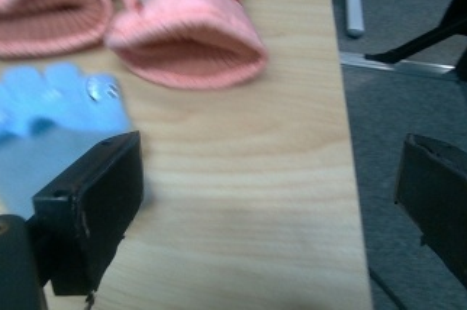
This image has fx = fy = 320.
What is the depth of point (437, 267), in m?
0.740
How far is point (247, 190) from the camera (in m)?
0.156
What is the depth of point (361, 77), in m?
1.196
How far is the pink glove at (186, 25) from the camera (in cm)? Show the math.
Real size ≈ 8.6 cm
Endpoints: (110, 25), (253, 25)
Size in the image = 253 - 110 = 143 px
Depth = focal length × real size / size in the image = 320 × 8.6 / 143 = 19.2 cm
